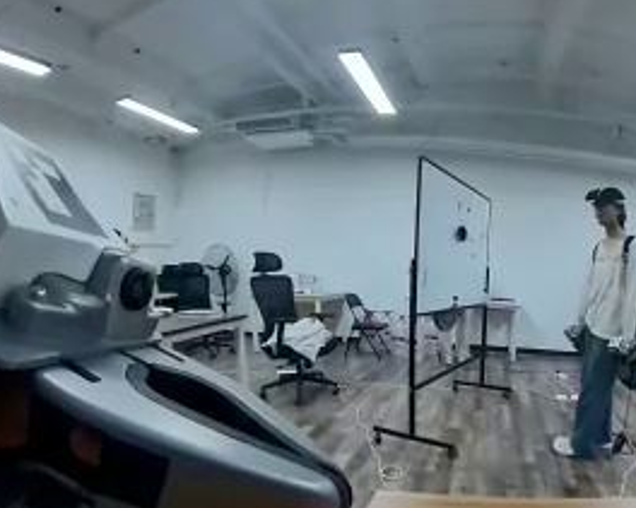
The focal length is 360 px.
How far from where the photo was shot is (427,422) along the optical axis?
7.933 ft

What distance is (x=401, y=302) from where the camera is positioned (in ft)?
16.366

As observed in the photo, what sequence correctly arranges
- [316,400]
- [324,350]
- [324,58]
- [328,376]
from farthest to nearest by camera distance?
[324,58] > [328,376] > [324,350] > [316,400]

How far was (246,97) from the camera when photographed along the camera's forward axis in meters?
5.701

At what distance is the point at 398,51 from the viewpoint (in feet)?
14.391

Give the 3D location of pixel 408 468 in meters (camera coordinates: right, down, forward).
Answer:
(0.427, 1.193, 1.800)

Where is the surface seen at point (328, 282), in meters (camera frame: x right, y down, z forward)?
(0.148, 0.409, 5.532)

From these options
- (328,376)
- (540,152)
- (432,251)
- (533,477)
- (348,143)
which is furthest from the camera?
(348,143)

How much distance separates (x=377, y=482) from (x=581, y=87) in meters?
5.010

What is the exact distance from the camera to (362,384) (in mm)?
3493

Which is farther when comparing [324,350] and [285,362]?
[285,362]

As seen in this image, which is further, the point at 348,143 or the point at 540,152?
the point at 348,143

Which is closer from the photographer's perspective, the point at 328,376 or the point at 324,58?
the point at 328,376

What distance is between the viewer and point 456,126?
4.876 meters

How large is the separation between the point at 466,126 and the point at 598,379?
13.495 ft

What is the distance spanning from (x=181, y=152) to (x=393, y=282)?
4.636 meters

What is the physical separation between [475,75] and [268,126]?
117.96 inches

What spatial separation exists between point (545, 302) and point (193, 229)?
5746 mm

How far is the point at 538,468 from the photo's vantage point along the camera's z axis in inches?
60.56

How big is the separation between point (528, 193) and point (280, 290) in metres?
3.488

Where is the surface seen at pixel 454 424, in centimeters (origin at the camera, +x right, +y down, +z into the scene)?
(91.5, 122.8, 232.8)

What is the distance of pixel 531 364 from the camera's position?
12.420 feet

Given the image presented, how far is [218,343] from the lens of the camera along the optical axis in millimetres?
5429
